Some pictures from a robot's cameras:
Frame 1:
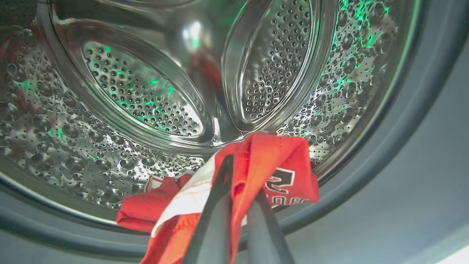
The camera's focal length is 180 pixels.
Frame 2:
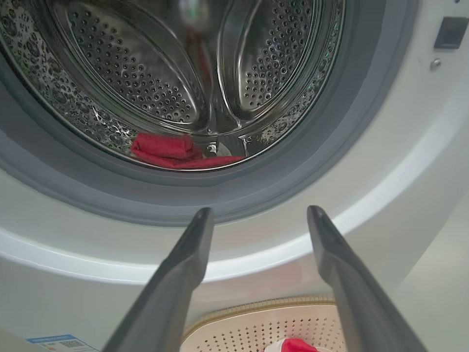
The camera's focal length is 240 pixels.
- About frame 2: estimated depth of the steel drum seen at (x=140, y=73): 0.461 m
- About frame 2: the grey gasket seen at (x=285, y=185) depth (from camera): 0.219 m
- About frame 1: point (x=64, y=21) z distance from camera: 0.265 m
